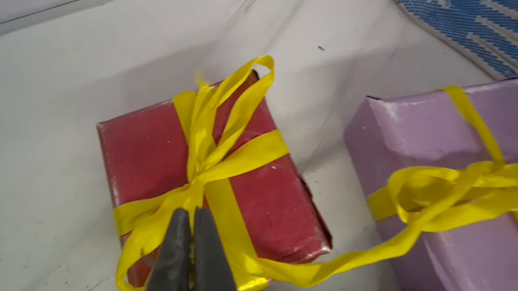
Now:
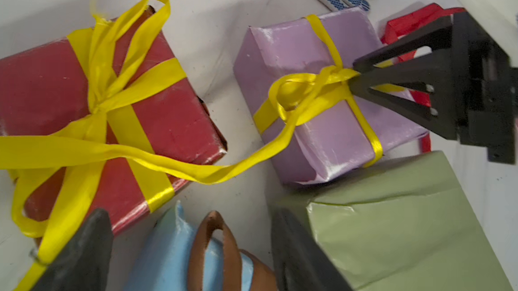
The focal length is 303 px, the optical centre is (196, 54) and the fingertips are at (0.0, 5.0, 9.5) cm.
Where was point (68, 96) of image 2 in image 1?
[169, 161]
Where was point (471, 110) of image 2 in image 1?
out of view
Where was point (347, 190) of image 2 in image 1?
out of view
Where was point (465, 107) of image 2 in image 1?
out of view
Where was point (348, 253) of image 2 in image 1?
out of view
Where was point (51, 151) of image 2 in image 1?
[153, 222]
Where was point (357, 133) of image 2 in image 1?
out of view
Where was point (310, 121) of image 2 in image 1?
[448, 232]
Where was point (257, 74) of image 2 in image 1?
[374, 153]
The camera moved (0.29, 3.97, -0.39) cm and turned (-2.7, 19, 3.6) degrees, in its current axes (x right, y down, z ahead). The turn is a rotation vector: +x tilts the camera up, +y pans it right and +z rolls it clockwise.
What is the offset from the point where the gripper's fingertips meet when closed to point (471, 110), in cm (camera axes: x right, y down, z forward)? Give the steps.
In image 1: out of view, so can't triangulate
Depth ≈ 20.3 cm
Right of the camera ≈ 18.5 cm
Down from the camera ≈ 3.5 cm
From the fingertips = (right, down, depth) - fingertips = (18.5, 3.5, 20.3) - (0.0, 5.0, 9.5) = (18.5, -1.5, 10.8) cm
Between the fingers? no
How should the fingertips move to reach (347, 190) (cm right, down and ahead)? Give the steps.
In image 1: out of view, so can't triangulate
Depth ≈ 24.8 cm
Right of the camera ≈ 12.4 cm
Down from the camera ≈ 10.4 cm
From the fingertips = (right, down, depth) - fingertips = (12.4, 10.4, 24.8) - (0.0, 5.0, 9.5) = (12.4, 5.4, 15.3) cm
Between the fingers? no
